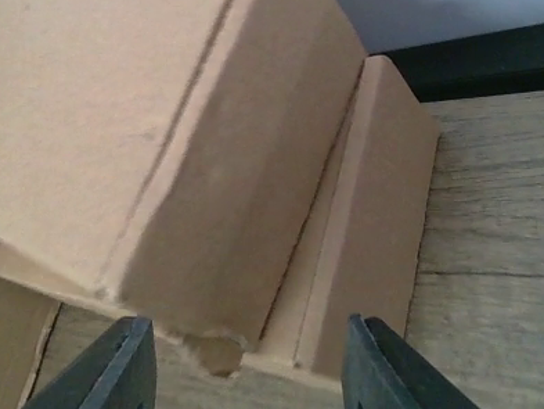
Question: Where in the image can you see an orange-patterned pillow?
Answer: Not in this picture

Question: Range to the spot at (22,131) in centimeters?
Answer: Roughly 15.6 centimetres

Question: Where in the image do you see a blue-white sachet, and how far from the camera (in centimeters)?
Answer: Not visible

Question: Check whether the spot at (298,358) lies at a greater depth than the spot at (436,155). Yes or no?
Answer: No

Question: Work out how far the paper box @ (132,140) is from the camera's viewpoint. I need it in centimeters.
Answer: Roughly 12.2 centimetres

